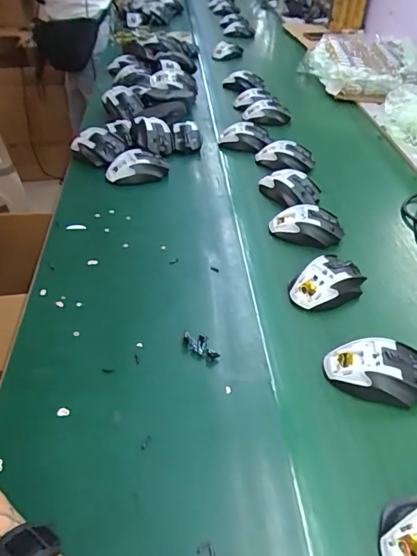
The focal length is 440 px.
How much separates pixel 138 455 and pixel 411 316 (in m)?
0.39

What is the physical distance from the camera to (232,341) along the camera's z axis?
54.2cm

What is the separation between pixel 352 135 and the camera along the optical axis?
1262 mm

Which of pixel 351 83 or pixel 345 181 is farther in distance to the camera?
pixel 345 181

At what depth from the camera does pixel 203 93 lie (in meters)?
1.15

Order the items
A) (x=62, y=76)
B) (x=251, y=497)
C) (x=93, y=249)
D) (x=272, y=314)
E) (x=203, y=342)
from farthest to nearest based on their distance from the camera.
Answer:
1. (x=62, y=76)
2. (x=93, y=249)
3. (x=272, y=314)
4. (x=203, y=342)
5. (x=251, y=497)

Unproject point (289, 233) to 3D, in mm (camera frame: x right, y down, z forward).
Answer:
(128, -71, 693)

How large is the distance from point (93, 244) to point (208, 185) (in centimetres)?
25.7

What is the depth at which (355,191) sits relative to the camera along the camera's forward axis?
136.5 cm

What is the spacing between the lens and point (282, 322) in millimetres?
576

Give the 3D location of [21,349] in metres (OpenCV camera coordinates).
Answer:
(-0.219, 0.084, 0.513)

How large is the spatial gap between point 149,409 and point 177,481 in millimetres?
82

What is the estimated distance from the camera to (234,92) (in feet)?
3.92

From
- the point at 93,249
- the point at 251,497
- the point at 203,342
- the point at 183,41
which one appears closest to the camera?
the point at 251,497

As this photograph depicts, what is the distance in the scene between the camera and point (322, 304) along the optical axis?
0.58 meters

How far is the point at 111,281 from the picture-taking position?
60.8 cm

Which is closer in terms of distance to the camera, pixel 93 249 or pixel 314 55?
pixel 93 249

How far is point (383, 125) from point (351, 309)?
609mm

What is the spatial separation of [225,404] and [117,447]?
0.390 ft

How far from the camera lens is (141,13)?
5.424 feet

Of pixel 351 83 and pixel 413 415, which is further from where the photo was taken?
pixel 351 83

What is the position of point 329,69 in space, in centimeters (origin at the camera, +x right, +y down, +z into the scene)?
(32.4, -55.7, 116.7)

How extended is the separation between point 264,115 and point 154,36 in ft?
1.93
